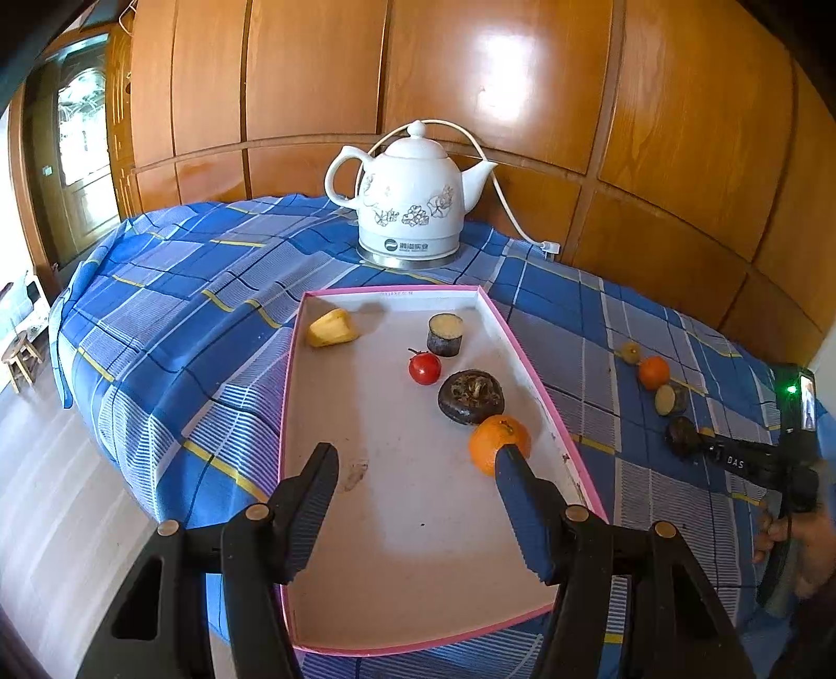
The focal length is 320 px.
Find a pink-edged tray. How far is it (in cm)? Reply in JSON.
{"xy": [397, 528], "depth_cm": 17.7}
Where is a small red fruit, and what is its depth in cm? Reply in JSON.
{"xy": [425, 367], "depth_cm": 25.2}
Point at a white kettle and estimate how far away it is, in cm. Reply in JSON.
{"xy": [410, 201], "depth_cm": 35.5}
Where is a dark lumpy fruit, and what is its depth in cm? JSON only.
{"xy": [471, 395], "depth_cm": 22.8}
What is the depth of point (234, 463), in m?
0.196
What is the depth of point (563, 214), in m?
0.470
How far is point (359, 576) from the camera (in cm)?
15.2
